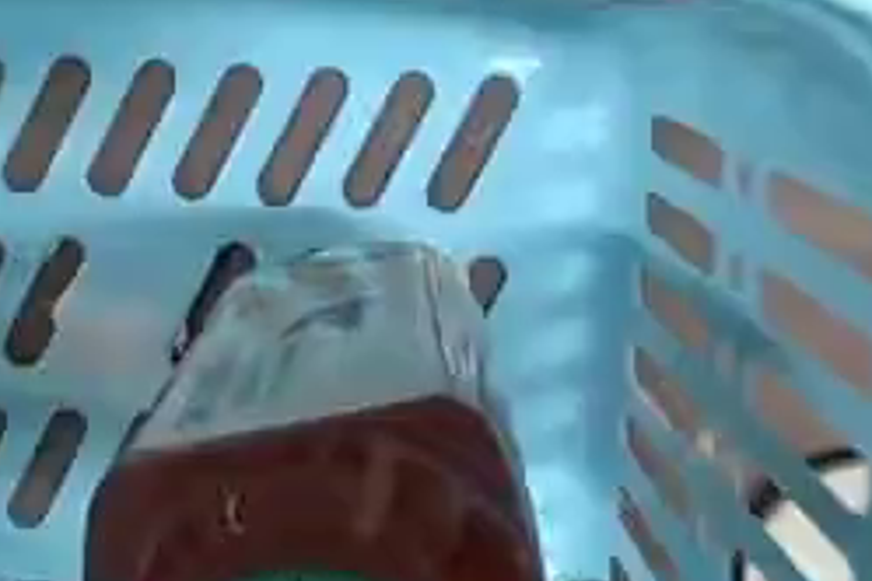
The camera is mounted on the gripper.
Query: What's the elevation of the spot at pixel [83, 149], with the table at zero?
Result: Approximately 0.000 meters
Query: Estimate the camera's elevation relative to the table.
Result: Approximately 0.347 meters
